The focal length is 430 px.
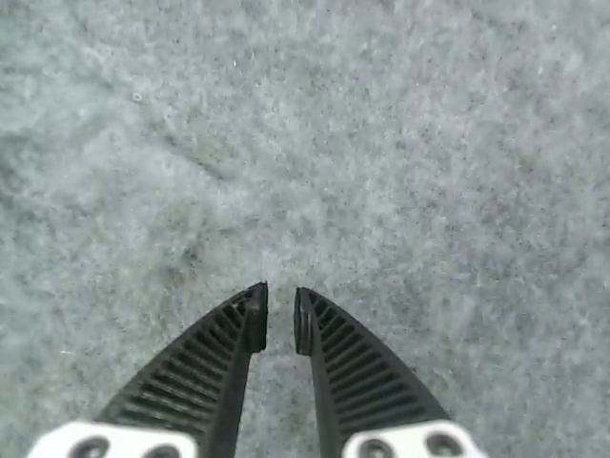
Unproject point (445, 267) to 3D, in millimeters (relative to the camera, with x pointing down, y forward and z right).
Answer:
(13, 143, 48)

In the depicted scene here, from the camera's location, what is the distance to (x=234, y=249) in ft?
0.454

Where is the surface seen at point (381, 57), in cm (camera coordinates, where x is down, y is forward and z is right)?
(-5.8, 14.9, 2.8)

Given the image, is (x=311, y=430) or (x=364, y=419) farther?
(x=311, y=430)

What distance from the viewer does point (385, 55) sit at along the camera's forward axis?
0.149 metres

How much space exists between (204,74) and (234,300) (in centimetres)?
7.6

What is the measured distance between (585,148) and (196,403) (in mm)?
150

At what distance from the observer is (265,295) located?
124 mm

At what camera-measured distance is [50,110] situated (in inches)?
5.46

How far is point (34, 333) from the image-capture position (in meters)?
0.131

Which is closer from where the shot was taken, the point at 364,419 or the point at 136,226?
the point at 364,419

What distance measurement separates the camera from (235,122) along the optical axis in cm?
14.2

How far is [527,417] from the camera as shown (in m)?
0.140

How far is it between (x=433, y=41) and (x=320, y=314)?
0.337ft

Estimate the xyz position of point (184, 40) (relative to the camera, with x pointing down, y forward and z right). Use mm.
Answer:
(-62, 144, -39)

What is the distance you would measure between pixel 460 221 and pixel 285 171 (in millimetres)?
61

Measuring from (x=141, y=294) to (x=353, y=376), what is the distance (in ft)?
0.243

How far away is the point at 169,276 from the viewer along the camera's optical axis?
0.136 metres

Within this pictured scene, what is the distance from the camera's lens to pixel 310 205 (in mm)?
141
